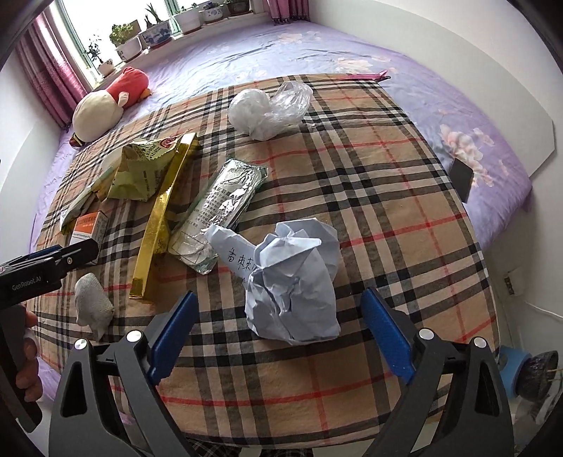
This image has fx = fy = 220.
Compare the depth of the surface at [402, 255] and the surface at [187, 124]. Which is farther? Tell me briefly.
The surface at [187, 124], by depth.

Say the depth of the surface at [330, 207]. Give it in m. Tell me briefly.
About 0.145 metres from the camera.

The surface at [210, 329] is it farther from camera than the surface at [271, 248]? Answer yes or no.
Yes.

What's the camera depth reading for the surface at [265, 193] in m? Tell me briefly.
Depth: 0.156 metres.

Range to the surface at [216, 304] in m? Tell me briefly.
0.125 metres, roughly.

